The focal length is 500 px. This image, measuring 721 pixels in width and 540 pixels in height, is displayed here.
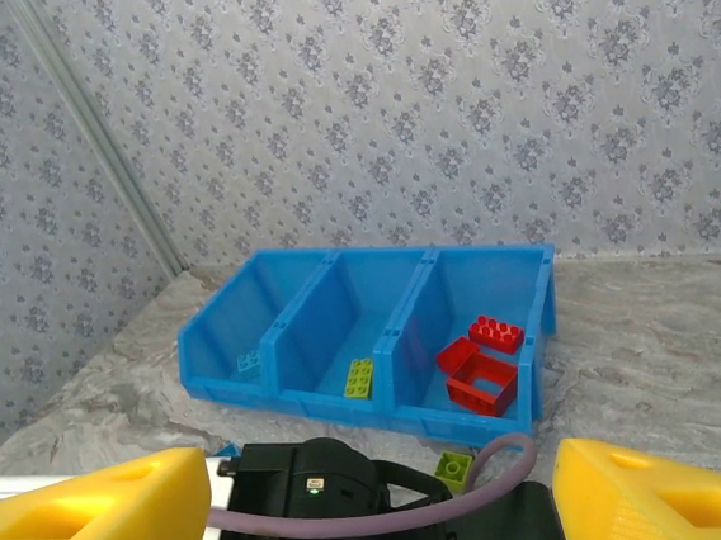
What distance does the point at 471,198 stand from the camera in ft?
2.534

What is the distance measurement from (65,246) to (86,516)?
0.982 m

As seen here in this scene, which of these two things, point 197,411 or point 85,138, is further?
point 85,138

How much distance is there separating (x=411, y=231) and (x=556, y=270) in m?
0.247

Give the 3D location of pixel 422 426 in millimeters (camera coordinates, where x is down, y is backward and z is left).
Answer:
(162, -508, -64)

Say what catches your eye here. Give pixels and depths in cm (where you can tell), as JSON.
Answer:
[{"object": "light blue brick", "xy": [248, 364], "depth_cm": 71.2}, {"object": "purple cable", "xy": [475, 481]}, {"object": "green brick", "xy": [359, 377], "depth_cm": 63.8}, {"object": "marbled worktop", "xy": [659, 341], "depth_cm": 56.5}, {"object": "blue bin", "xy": [329, 405], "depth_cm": 55.8}]

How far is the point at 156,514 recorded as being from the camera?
0.074 meters

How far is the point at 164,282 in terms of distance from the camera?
1117 millimetres

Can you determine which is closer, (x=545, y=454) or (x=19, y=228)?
(x=545, y=454)

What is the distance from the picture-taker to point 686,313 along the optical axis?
0.587 m

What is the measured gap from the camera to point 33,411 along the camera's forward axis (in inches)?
33.82

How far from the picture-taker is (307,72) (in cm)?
75.1

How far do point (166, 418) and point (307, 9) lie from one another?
60.9 centimetres

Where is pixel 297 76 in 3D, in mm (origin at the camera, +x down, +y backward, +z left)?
(-295, -762, 95)

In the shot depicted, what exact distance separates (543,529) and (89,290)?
3.160 feet

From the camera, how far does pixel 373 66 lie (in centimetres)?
70.9

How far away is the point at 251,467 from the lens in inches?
8.78
